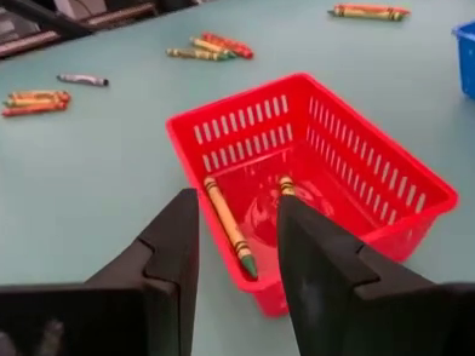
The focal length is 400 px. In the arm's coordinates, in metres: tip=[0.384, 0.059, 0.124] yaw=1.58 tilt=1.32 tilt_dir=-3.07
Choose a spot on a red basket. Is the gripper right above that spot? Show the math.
Red basket: at (375, 167)
Spot straight below the gripper: below the image
Offset right in the image ≈ 0.073 m
Offset up in the image ≈ 0.105 m
Image right, in the arm's axes = (cos(yaw), sin(yaw)) = (cos(1.58), sin(1.58)) = (-0.009, 1.000)
Image up, in the arm's axes = (-sin(yaw), cos(yaw)) = (-1.000, -0.009)
Move = offset right × image right + offset up × image up = 0.073 × (-0.009, 1.000) + 0.105 × (-1.000, -0.009) = (-0.106, 0.072) m
Goal = tip + move = (0.384, 0.059) + (-0.106, 0.072) = (0.278, 0.131) m
Length of the move = √((-0.106)² + 0.072²) = 0.128 m
Lined up (within 0.02 m)? 0.128 ≥ 0.02, so no
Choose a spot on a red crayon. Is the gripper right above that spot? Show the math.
Red crayon: at (233, 46)
Spot straight below the gripper: below the image
Offset right in the image ≈ 0.000 m
Offset up in the image ≈ 0.379 m
Image right, in the arm's axes = (cos(yaw), sin(yaw)) = (cos(1.58), sin(1.58)) = (-0.009, 1.000)
Image up, in the arm's axes = (-sin(yaw), cos(yaw)) = (-1.000, -0.009)
Move = offset right × image right + offset up × image up = 0.000 × (-0.009, 1.000) + 0.379 × (-1.000, -0.009) = (-0.379, -0.003) m
Goal = tip + move = (0.384, 0.059) + (-0.379, -0.003) = (0.005, 0.056) m
Length of the move = √((-0.379)² + (-0.003)²) = 0.379 m
Lined up (within 0.02 m)? 0.379 ≥ 0.02, so no
